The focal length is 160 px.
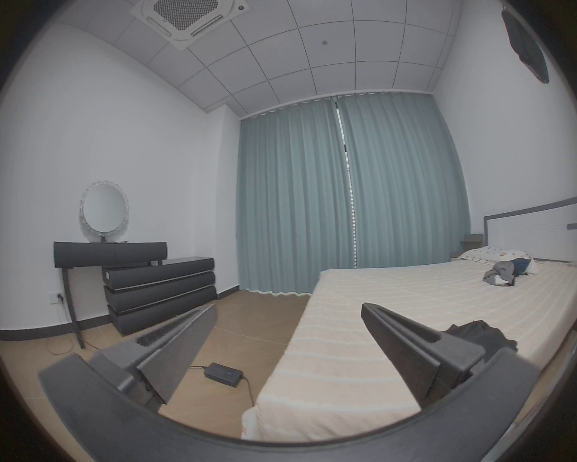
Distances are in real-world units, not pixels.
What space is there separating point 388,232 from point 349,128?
1.474 metres

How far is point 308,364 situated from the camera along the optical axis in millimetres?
321

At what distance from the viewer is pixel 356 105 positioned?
1779 millimetres

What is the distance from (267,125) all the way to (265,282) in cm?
243.1

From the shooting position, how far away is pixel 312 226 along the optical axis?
193.5 cm

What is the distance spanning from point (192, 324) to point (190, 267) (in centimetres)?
181.9

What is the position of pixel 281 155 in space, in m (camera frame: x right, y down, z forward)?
(-0.083, -1.095, 2.123)

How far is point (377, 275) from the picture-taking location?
1.127 m

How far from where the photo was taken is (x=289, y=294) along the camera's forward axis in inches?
79.94

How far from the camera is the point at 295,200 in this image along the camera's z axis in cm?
201.9

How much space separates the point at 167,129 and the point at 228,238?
5.588 feet

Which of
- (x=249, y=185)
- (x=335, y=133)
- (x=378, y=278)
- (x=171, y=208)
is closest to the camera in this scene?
(x=378, y=278)

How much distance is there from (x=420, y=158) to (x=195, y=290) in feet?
10.463

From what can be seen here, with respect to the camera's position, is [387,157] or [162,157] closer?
[162,157]

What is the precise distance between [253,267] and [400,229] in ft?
6.530

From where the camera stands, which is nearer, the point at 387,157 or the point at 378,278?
the point at 378,278

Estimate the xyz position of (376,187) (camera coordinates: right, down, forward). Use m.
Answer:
(1.085, -0.535, 1.694)

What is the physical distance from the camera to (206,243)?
74.71 inches

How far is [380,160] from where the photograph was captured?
168.0cm

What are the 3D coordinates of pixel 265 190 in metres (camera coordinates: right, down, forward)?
(-0.310, -0.583, 2.179)

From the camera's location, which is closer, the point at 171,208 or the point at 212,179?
the point at 171,208

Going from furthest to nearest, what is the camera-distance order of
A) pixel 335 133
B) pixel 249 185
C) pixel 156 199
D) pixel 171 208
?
pixel 249 185 → pixel 335 133 → pixel 171 208 → pixel 156 199

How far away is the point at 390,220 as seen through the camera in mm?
1632
